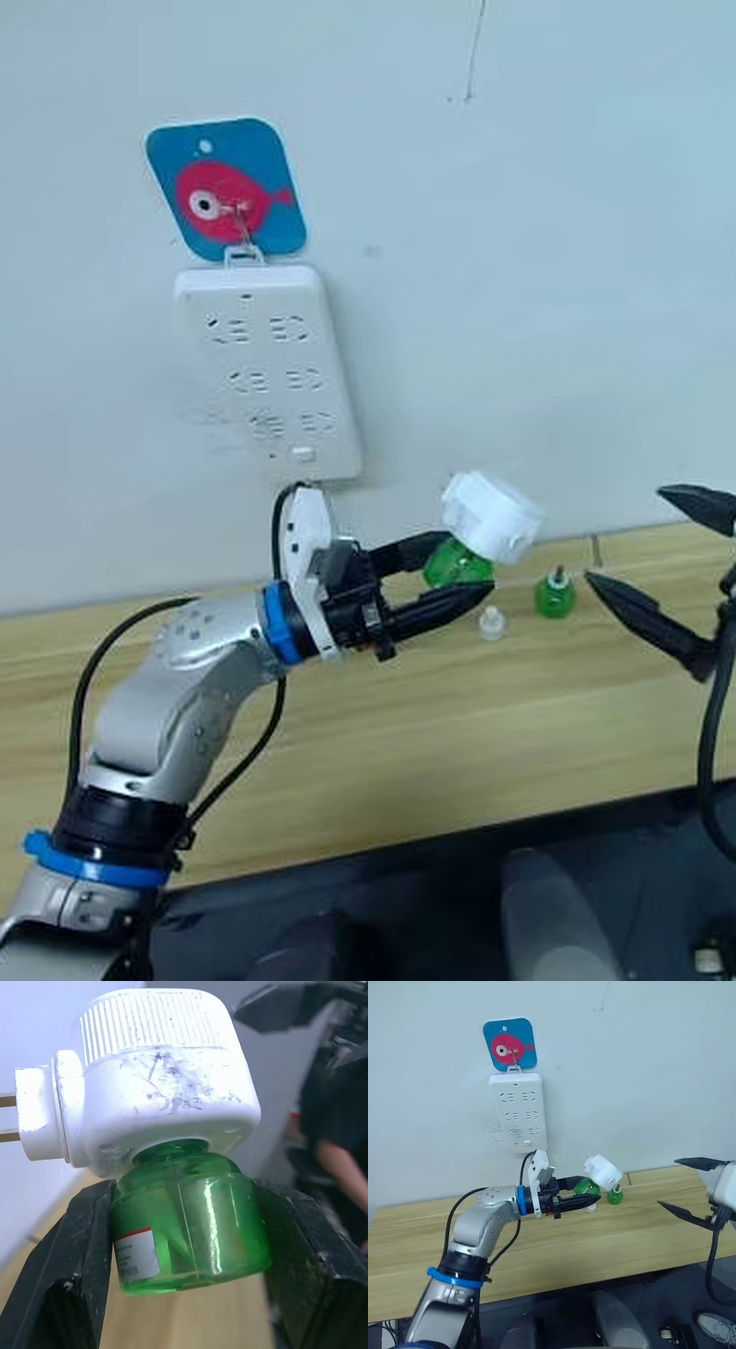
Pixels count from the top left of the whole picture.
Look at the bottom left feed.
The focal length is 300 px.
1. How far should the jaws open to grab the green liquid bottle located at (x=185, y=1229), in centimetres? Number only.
4.0
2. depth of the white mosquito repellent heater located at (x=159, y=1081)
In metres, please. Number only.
0.078
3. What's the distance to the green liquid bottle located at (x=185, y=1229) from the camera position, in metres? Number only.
0.074
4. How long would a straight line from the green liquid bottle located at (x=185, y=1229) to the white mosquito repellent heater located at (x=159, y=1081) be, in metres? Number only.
0.039
